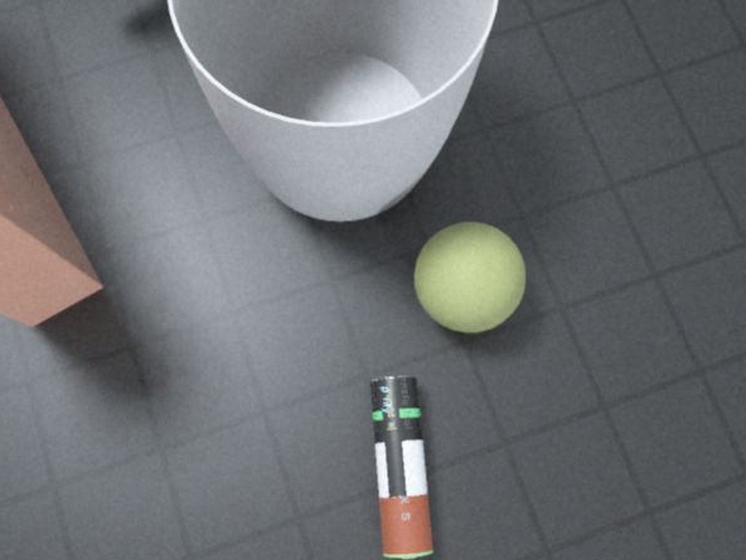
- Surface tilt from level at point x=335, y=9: 81°
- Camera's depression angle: 74°
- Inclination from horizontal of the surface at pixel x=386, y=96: 0°
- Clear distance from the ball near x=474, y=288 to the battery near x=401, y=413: 0.9 in
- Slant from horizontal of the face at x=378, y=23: 81°
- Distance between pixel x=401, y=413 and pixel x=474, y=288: 2.1 in
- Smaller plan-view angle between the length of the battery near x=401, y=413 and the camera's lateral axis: 85°
